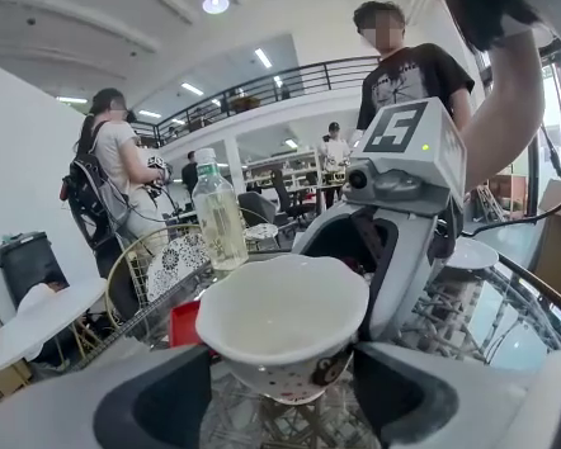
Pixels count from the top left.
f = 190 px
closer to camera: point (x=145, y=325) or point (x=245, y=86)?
Point (x=145, y=325)
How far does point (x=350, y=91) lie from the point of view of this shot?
About 3.522 m
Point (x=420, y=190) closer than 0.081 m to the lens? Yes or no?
No
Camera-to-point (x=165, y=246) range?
About 0.773 m
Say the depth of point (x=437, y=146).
About 0.101 m
